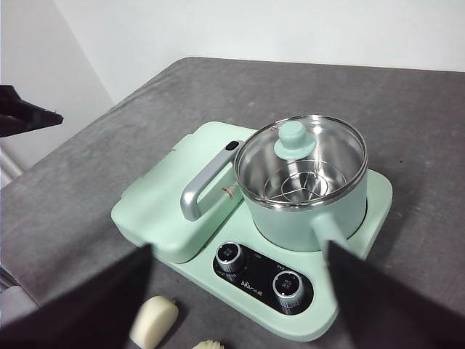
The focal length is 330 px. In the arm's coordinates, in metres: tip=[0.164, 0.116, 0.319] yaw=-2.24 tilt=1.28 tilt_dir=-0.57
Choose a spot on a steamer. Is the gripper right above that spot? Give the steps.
Steamer: at (301, 175)
Going straight down, the gripper lands: below the picture
Offset right in the picture ≈ 0.029 m
Offset up in the picture ≈ 0.244 m
Picture right, in the arm's axes = (cos(yaw), sin(yaw)) = (cos(-2.24), sin(-2.24)) = (-0.620, -0.784)
Picture up, in the arm's axes = (-sin(yaw), cos(yaw)) = (0.784, -0.620)
Move = offset right × picture right + offset up × picture up = 0.029 × (-0.620, -0.784) + 0.244 × (0.784, -0.620) = (0.173, -0.174) m
Target = tip + move = (0.164, 0.116) + (0.173, -0.174) = (0.337, -0.058) m
Distance to move = √(0.173² + (-0.174)²) = 0.245 m
Lined up (within 0.02 m)? 0.245 ≥ 0.02, so no
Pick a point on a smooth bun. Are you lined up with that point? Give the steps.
Smooth bun: at (154, 321)
Going straight down, the gripper lands: below the picture
Offset right in the picture ≈ -0.185 m
Offset up in the picture ≈ 0.124 m
Picture right, in the arm's axes = (cos(yaw), sin(yaw)) = (cos(-2.24), sin(-2.24)) = (-0.620, -0.784)
Picture up, in the arm's axes = (-sin(yaw), cos(yaw)) = (0.784, -0.620)
Move = offset right × picture right + offset up × picture up = -0.185 × (-0.620, -0.784) + 0.124 × (0.784, -0.620) = (0.212, 0.068) m
Target = tip + move = (0.164, 0.116) + (0.212, 0.068) = (0.376, 0.184) m
Distance to move = √(0.212² + 0.068²) = 0.223 m
Lined up (within 0.02 m)? 0.223 ≥ 0.02, so no
